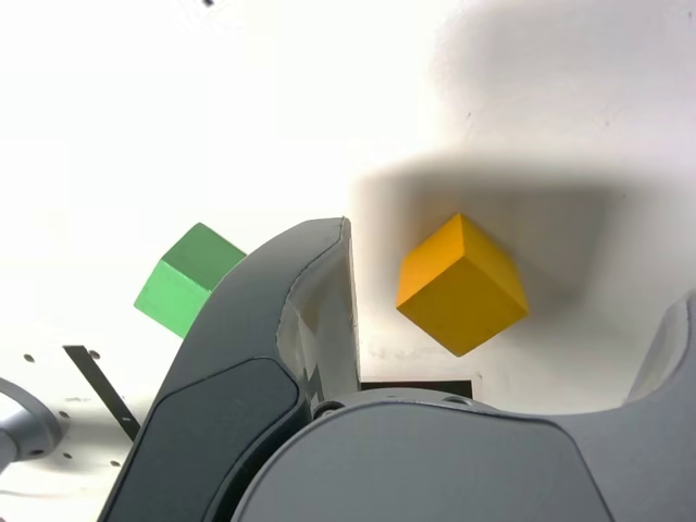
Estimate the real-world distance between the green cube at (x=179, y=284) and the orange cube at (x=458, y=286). roughly 0.129 m
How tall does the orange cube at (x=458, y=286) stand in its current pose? roughly 0.041 m
